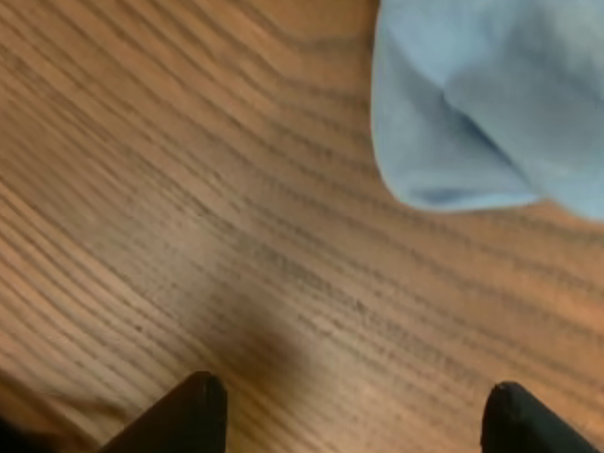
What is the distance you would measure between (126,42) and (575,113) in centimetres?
13.3

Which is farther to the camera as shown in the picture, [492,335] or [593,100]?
[492,335]

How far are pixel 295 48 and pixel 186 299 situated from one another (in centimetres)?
9.1

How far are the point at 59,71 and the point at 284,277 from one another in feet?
0.311

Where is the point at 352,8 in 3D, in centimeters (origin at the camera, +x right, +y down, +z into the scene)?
(1.4, -6.1, 16.2)

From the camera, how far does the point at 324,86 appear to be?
0.171 m

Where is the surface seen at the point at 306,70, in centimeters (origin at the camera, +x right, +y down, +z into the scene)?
(0.2, -4.6, 17.1)

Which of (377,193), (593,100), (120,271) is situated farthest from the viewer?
(120,271)

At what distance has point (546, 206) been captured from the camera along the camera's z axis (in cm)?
16.8

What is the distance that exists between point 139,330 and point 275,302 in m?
0.051

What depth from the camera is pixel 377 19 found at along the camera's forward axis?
0.162m

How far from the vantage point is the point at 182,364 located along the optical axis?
0.698 ft

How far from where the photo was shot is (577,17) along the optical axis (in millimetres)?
150

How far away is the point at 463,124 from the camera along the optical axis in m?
0.166

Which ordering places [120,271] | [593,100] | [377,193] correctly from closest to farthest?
[593,100]
[377,193]
[120,271]

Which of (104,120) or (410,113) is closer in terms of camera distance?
(410,113)

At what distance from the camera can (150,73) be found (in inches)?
7.13

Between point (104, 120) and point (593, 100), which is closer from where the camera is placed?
point (593, 100)

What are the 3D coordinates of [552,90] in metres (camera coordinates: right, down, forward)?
(0.070, -0.038, 0.158)

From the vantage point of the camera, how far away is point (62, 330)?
219 mm

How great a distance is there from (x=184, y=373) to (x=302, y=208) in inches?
3.00

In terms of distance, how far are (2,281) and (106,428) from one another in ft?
0.214

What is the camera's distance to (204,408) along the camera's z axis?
0.089m
